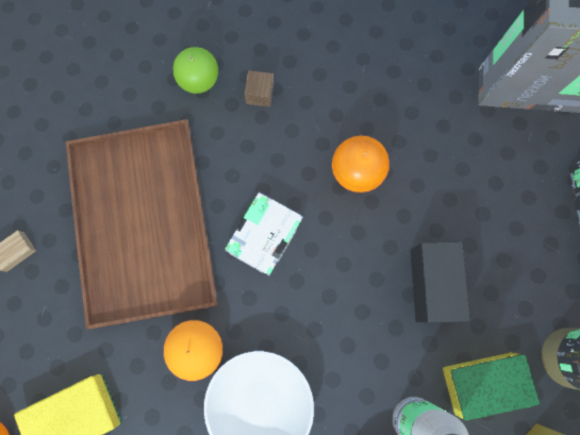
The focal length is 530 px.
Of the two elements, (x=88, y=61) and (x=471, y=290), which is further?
(x=88, y=61)

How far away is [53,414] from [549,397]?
0.63 m

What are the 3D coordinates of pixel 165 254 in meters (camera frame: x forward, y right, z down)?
(0.718, -0.172, 0.051)

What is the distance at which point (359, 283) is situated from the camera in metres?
0.72

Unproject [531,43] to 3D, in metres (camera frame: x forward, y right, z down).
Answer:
(0.607, 0.271, -0.196)

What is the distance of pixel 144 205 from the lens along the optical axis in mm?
731

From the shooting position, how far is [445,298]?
65.3 cm

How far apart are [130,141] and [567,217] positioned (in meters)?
0.62

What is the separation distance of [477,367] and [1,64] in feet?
2.59

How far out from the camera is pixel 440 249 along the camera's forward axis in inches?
26.17

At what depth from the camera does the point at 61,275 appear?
71.4 centimetres

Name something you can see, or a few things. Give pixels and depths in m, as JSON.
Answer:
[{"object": "tray", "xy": [139, 224], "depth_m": 0.726}, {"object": "bottle", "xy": [433, 434], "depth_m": 0.548}, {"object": "sponge", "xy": [491, 386], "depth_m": 0.656}]

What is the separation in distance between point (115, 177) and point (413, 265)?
0.43 metres

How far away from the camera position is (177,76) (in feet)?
2.38

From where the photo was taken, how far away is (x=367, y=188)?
699 millimetres

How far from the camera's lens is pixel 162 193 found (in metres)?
0.73

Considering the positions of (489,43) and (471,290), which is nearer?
(471,290)
